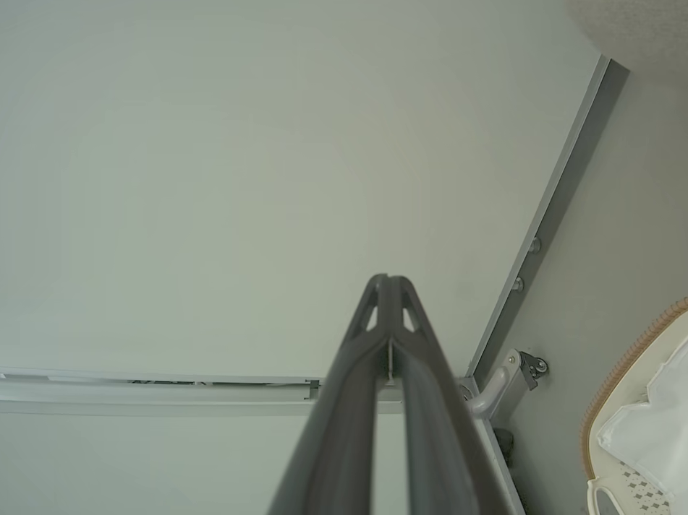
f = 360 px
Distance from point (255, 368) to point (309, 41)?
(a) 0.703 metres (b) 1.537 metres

a

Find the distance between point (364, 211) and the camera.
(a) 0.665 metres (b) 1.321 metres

a

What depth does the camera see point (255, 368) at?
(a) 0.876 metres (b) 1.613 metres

a

